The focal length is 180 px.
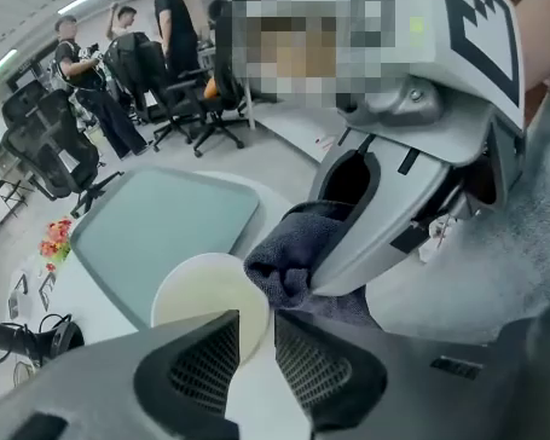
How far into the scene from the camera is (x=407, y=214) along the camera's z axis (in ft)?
0.275

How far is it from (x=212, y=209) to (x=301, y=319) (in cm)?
22.7

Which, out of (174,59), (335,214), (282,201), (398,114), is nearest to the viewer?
(398,114)

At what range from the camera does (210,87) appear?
3.802 feet

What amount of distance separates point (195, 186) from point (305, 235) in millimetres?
245

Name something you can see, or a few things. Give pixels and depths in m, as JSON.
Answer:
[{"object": "mug", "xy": [200, 296], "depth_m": 0.112}, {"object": "cloth", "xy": [291, 262], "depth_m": 0.123}]

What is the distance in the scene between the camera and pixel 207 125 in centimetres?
156.2

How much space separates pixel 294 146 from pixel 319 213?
1.472 metres

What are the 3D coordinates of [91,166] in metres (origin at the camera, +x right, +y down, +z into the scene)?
(-1.331, -0.408, 0.927)

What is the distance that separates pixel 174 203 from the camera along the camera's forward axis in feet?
0.918

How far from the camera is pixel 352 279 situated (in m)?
0.110

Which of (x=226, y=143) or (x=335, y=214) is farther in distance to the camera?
(x=226, y=143)

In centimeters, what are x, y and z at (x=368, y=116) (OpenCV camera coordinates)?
(6.5, -7.1, 11.2)

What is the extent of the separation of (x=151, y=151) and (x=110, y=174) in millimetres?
514

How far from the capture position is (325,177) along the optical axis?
139 mm

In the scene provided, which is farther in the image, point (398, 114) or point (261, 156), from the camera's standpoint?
point (261, 156)

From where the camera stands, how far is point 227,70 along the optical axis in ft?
3.535

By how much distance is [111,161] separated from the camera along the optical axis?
159.3cm
